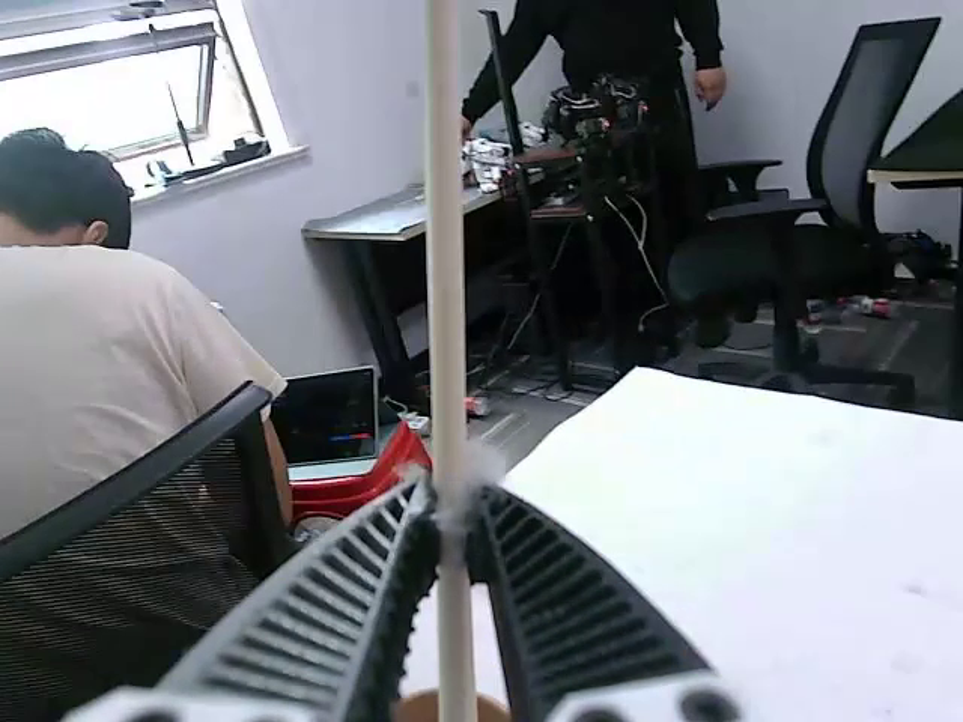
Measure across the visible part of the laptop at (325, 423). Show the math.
Real size ≈ 22.3 cm
Opposite edges: (320, 375), (332, 478)
Apparent size = √((332 − 320)² + (478 − 375)²) = 104 px
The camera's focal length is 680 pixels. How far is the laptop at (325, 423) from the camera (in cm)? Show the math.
Distance = focal length × real size ÷ apparent size = 680 × 22.3 ÷ 104 = 145.8 cm
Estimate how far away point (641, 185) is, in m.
2.186
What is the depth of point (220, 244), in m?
2.075
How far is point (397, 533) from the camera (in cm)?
10.9
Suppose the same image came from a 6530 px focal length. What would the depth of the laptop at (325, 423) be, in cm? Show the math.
Distance = focal length × real size ÷ apparent size = 6530 × 22.3 ÷ 104 = 1400.2 cm
